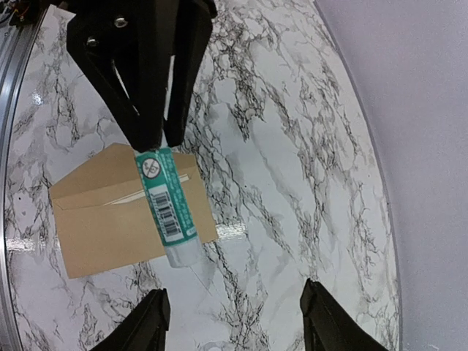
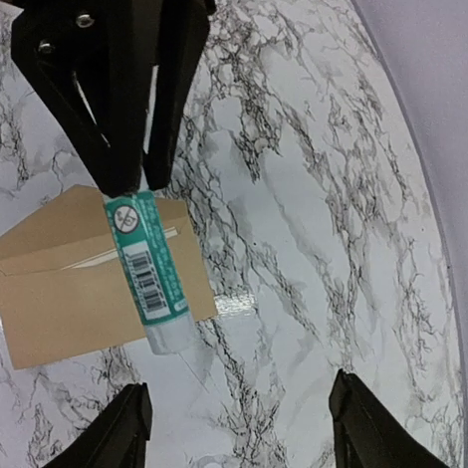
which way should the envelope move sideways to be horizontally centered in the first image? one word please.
right

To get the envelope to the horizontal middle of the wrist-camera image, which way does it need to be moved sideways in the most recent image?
right

